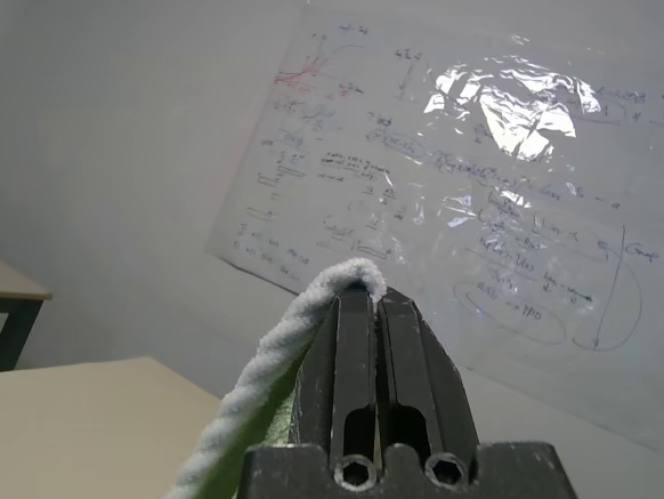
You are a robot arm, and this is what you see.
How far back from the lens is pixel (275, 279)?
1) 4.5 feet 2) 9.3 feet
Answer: 1
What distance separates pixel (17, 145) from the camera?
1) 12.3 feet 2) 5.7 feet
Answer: 2
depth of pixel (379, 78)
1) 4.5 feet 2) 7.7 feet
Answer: 1
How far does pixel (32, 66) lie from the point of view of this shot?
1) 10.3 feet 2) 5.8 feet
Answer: 2
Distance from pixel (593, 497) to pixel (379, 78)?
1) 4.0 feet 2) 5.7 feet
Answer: 1
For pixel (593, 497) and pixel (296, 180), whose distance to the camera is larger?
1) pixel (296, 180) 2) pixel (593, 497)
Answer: 1
